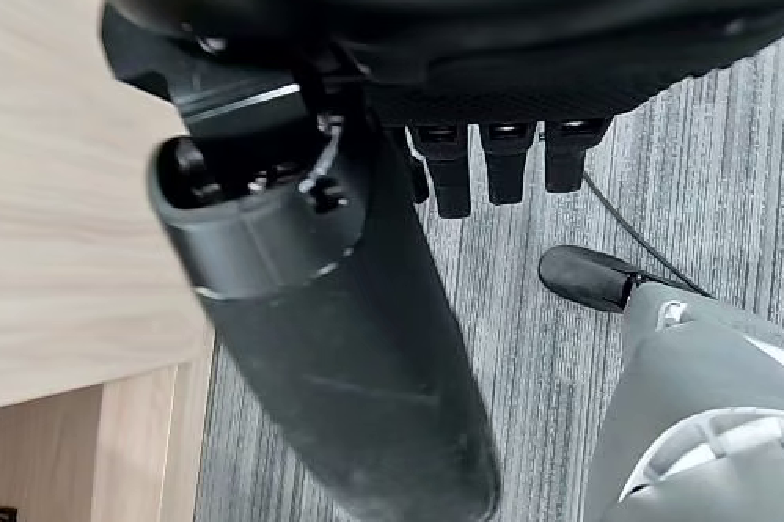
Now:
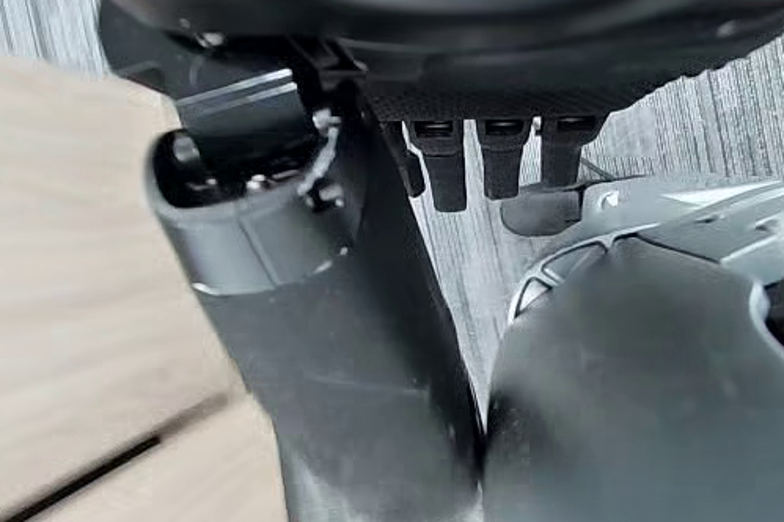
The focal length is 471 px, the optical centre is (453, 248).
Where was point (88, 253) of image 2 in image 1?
[111, 173]
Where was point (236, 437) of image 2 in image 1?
[183, 413]
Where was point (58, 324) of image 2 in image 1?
[53, 237]
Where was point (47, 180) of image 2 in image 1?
[99, 83]
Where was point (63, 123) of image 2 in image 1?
hidden
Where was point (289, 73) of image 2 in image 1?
moved
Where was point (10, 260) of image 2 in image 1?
[30, 153]
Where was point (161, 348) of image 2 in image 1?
[145, 295]
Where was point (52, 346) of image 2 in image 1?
[38, 259]
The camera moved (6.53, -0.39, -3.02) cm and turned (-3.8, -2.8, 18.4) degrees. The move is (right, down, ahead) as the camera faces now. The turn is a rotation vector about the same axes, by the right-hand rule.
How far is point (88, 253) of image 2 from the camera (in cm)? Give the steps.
Match in image 1: (111, 173)
Lens distortion: small
Corrected for the turn = (111, 173) rotated by (3.8, 2.8, -18.4) degrees = (132, 250)
Parallax in x = 132 − 88 = 44 px
Pixels from centre = 132 − 453 = -321 px
Depth = (focal length × move right − pixels from centre × move ahead) ÷ parallax = (471 × 6.53 − (-321) × (-3.02)) ÷ 44 = (3075.63 − 969.42) ÷ 44 = 2106.21 ÷ 44 = 47.9 cm
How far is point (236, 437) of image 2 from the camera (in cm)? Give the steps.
Match in image 1: (183, 413)
Lens distortion: small
Corrected for the turn = (183, 413) rotated by (3.8, 2.8, -18.4) degrees = (276, 445)
Parallax in x = 276 − 236 = 40 px
Pixels from centre = 276 − 453 = -177 px
Depth = (focal length × move right − pixels from centre × move ahead) ÷ parallax = (471 × 6.53 − (-177) × (-3.02)) ÷ 40 = (3075.63 − 534.54) ÷ 40 = 2541.09 ÷ 40 = 63.5 cm
